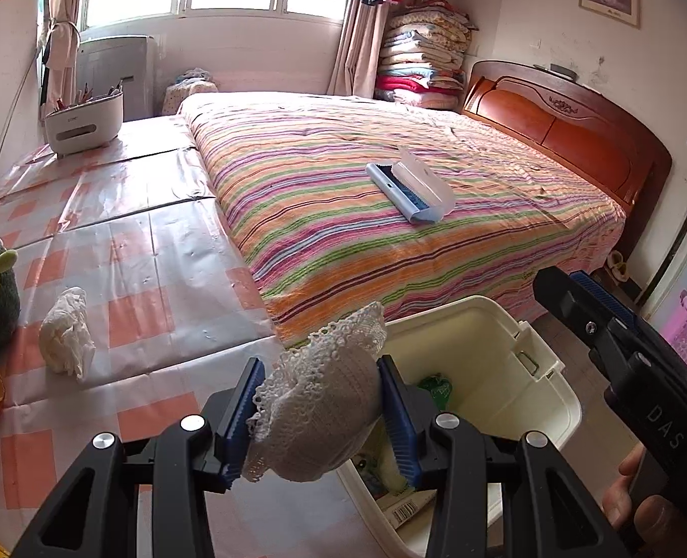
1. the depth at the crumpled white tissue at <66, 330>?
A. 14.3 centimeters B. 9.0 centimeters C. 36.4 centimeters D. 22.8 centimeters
A
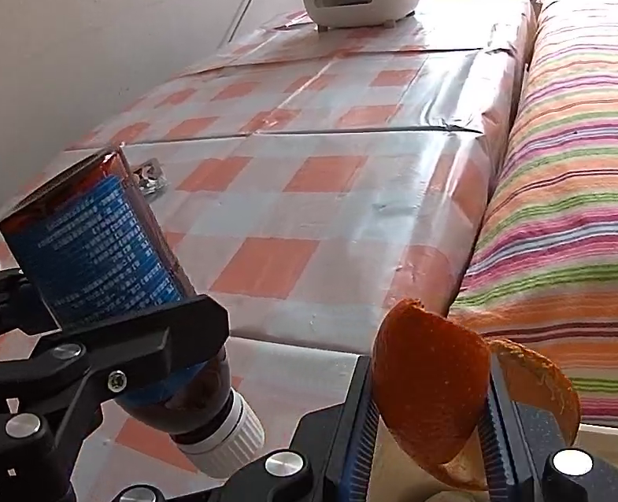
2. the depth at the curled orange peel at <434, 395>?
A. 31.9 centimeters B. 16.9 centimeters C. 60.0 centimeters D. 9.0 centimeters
D
